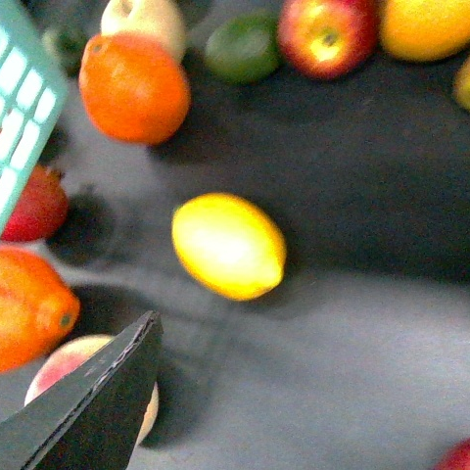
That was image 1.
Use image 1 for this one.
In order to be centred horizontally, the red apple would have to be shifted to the left.
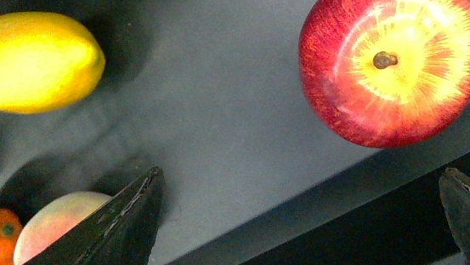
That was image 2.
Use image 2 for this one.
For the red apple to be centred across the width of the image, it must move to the left.
